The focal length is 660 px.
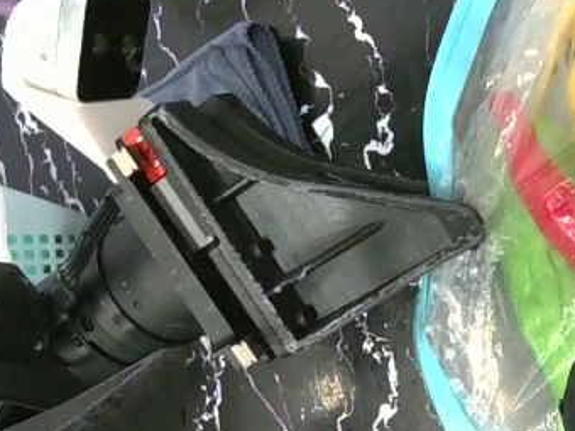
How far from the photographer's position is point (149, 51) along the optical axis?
0.51 meters

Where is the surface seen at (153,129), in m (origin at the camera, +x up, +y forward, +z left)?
(0.029, 0.236, 0.045)

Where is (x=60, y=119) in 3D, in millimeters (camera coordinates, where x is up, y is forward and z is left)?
(34, 254, 80)

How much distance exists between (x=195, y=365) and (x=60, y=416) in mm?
383

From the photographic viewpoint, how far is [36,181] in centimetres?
59.8

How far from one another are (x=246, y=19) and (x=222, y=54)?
0.04m

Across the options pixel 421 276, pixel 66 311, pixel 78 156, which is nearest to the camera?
pixel 421 276

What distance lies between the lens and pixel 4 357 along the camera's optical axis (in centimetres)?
24.4

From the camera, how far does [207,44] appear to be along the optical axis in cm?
45.1

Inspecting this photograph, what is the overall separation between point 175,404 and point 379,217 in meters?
0.11

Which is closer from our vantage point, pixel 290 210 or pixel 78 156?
pixel 290 210

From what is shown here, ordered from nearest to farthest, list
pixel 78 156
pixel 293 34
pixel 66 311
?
pixel 66 311
pixel 293 34
pixel 78 156

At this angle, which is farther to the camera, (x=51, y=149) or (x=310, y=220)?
(x=51, y=149)

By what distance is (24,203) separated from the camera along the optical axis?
1.556 ft

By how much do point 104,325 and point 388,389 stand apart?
186mm

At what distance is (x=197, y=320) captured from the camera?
0.862 feet

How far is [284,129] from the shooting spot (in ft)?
1.37

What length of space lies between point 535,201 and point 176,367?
144 mm

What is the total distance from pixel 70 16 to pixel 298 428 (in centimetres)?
28.4

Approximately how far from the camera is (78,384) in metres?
0.27

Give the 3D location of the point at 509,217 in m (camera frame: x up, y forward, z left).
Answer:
(0.000, 0.233, -0.080)

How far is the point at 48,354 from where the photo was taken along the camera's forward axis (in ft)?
0.86

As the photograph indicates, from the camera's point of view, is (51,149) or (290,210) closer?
(290,210)
